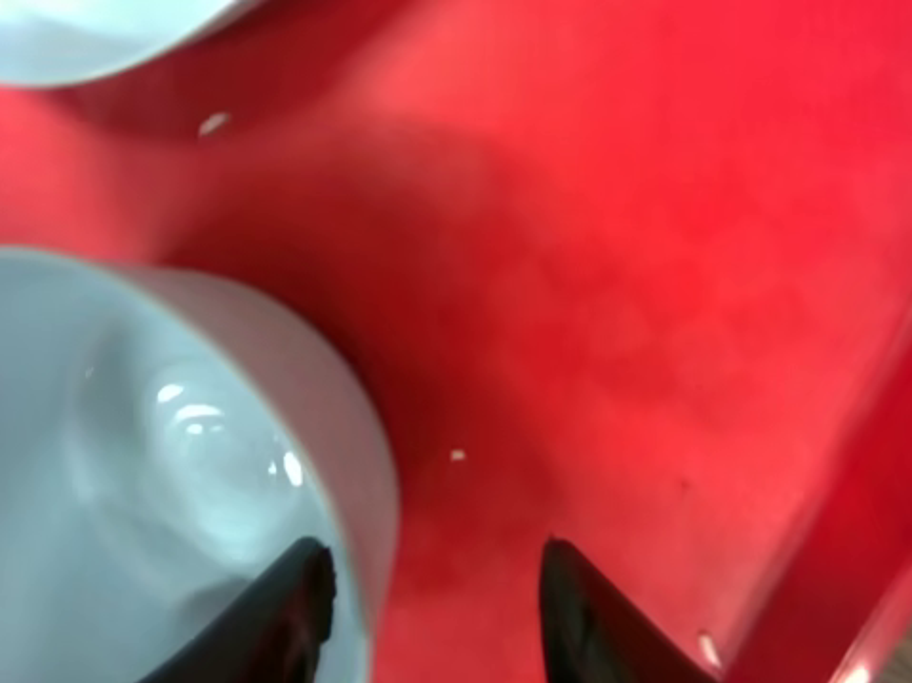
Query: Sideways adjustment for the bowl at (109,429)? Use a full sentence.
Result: To be in line with the bowl at (109,429), the fingertips should slide 8.2 cm to the left.
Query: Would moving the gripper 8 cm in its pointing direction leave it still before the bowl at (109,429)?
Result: Nope
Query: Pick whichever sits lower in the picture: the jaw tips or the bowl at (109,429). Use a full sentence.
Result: The jaw tips are lower in the picture.
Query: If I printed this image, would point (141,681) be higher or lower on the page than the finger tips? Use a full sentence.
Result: Point (141,681) is lower in the image.
